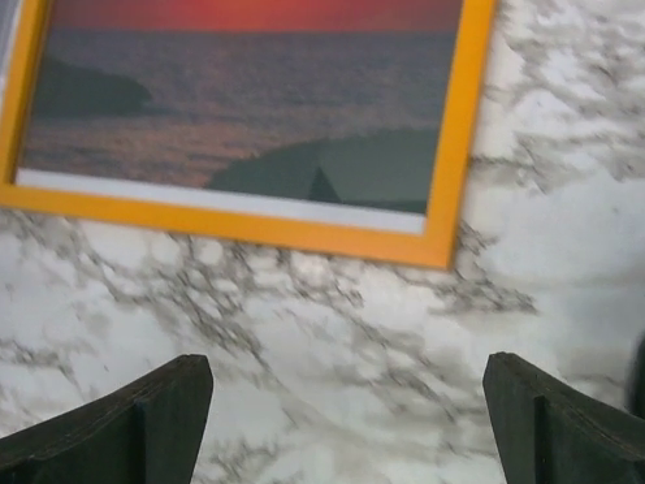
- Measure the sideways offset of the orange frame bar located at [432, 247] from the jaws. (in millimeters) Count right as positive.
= +51
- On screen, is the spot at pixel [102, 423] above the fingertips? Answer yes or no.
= No
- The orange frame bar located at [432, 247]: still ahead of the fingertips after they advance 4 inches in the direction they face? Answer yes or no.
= Yes
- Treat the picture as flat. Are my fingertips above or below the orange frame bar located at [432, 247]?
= Below
